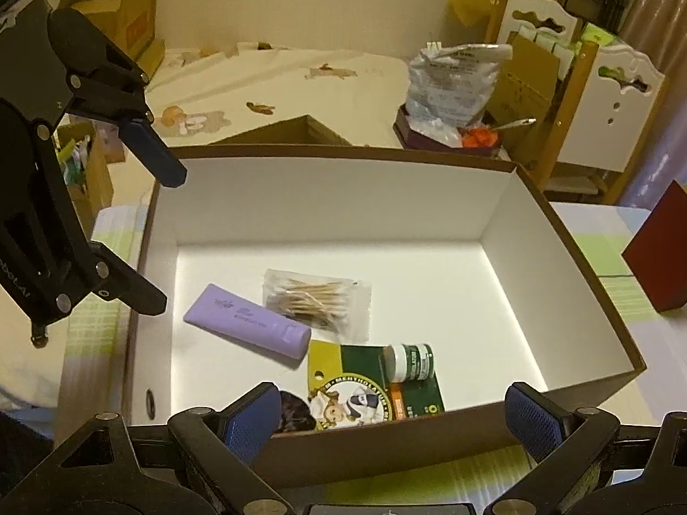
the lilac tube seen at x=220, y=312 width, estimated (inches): 1.3
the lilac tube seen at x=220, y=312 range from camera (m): 0.332
